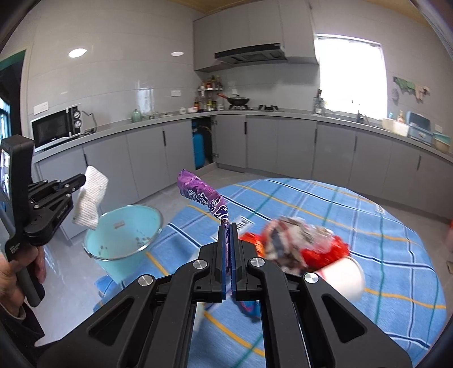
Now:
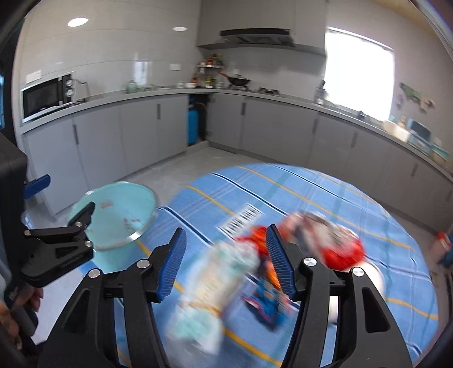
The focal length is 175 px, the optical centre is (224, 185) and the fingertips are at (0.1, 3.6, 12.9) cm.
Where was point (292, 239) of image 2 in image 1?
[270, 240]
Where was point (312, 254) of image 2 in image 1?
[290, 253]
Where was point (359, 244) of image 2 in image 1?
[339, 242]
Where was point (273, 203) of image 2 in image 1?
[263, 213]
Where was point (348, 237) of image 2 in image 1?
[325, 235]
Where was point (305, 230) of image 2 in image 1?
[280, 232]
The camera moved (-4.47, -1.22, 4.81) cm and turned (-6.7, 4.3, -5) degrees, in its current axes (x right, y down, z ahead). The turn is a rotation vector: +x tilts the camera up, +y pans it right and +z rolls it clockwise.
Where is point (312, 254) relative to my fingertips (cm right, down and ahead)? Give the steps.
In image 1: (290, 253)
Lens distortion: too large to triangulate
Estimated depth ≈ 17.4 cm
Right of the camera ≈ 10.3 cm
Down from the camera ≈ 8.0 cm
From the fingertips = (right, down, depth) - fingertips = (10.3, 8.0, 17.4) - (0.1, 3.6, 12.9) = (10.2, 4.4, 4.5) cm
Is that point where the fingertips would close? no
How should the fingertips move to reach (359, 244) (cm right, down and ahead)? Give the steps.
In image 1: (339, 242)
Lens distortion: too large to triangulate
Estimated depth ≈ 18.1 cm
Right of the camera ≈ 18.9 cm
Down from the camera ≈ 8.3 cm
From the fingertips = (right, down, depth) - fingertips = (18.9, 8.3, 18.1) - (0.1, 3.6, 12.9) = (18.8, 4.7, 5.2) cm
Is that point where the fingertips would close? no
